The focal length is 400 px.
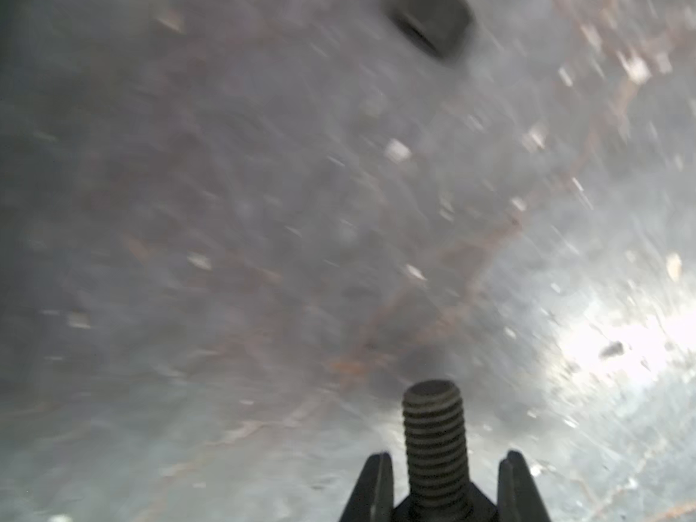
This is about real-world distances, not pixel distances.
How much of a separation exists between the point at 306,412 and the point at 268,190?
0.068 m

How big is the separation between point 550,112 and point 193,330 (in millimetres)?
129

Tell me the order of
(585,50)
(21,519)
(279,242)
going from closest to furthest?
(585,50), (279,242), (21,519)

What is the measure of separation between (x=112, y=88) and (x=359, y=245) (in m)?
0.087

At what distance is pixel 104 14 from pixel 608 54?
0.149m

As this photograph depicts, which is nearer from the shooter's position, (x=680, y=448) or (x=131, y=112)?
(x=680, y=448)

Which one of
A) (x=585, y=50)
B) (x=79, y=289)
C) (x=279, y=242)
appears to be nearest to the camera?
(x=585, y=50)

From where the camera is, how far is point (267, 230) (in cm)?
13.4

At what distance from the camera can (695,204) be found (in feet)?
0.315

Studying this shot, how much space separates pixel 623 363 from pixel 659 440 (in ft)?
0.087

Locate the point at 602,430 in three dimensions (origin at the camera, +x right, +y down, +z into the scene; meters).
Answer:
(0.080, 0.050, 0.113)

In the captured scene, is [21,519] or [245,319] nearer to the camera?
[245,319]

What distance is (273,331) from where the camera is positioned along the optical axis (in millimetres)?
139

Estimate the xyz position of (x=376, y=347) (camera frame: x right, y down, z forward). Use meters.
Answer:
(0.010, 0.026, 0.130)

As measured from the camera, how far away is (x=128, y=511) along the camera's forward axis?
0.164 metres

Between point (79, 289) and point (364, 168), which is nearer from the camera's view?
point (364, 168)

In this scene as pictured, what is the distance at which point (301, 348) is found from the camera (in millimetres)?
137

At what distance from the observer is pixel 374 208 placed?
0.123 metres

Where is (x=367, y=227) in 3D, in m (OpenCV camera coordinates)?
(0.007, -0.010, 0.125)

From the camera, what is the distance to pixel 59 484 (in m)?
0.170

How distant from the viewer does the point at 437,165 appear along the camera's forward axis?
0.116 m

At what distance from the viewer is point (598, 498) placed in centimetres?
11.6
